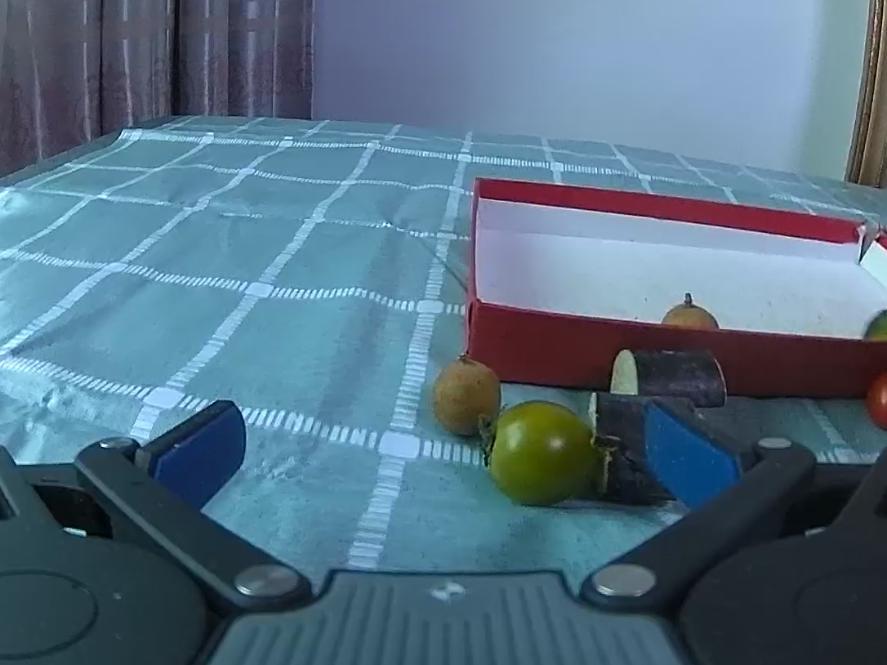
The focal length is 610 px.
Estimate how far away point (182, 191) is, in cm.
42.9
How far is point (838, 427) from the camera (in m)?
0.21
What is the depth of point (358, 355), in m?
0.24
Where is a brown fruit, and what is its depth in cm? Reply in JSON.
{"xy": [465, 391], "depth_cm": 19.8}
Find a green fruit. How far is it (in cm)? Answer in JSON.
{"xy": [543, 450], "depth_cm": 16.5}
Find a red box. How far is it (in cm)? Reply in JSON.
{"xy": [575, 277], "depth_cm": 33.5}
